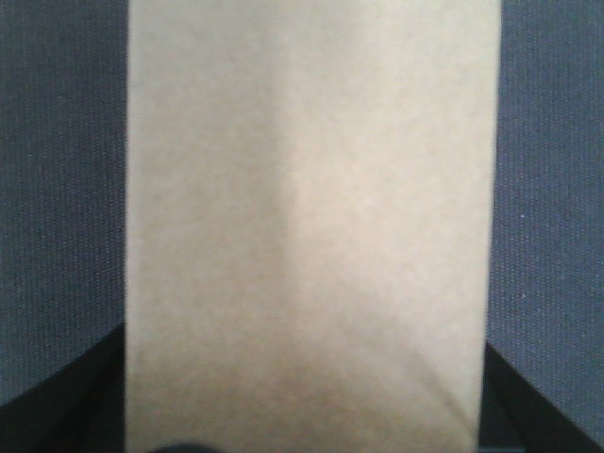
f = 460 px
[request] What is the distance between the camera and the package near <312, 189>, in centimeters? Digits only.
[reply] 7.3
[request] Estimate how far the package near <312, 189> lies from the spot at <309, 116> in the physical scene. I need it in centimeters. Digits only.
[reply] 1.1
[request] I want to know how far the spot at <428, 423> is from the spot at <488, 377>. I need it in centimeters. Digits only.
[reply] 1.7
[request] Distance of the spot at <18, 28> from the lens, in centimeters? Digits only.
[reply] 21.2
